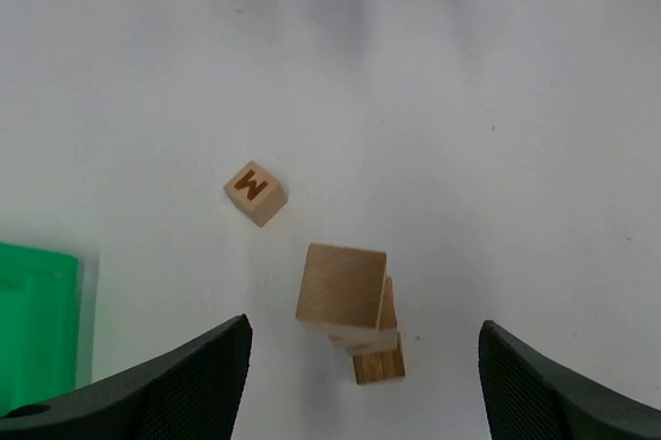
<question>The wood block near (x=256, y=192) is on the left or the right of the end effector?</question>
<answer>left</answer>
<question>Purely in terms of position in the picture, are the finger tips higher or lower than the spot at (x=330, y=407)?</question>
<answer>higher</answer>
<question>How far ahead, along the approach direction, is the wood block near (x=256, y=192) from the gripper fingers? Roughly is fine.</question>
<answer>17cm</answer>
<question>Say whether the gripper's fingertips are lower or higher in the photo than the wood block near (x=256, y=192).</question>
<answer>lower</answer>
